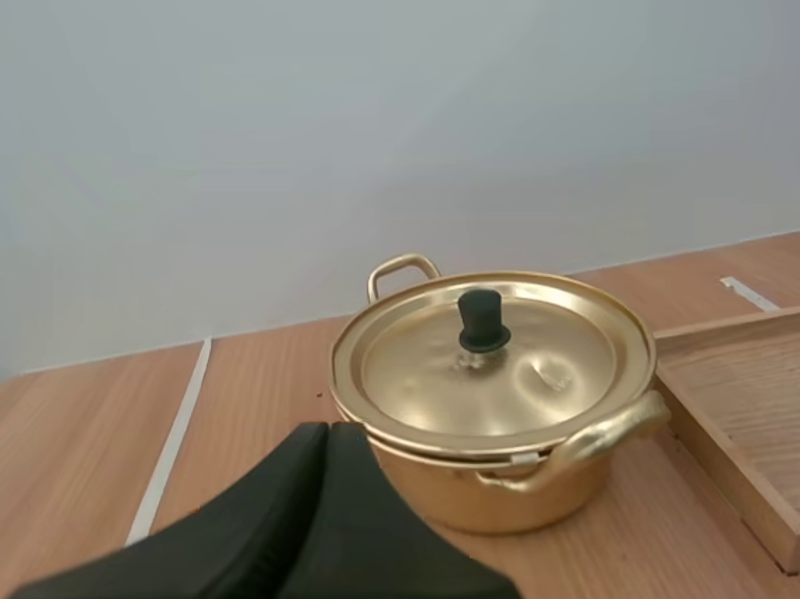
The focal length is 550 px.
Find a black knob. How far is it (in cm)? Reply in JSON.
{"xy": [481, 321], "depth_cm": 27.7}
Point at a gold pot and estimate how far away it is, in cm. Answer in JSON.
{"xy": [492, 411], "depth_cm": 25.0}
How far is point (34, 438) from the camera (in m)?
0.42
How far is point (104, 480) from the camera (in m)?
0.36
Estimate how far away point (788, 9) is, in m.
0.42
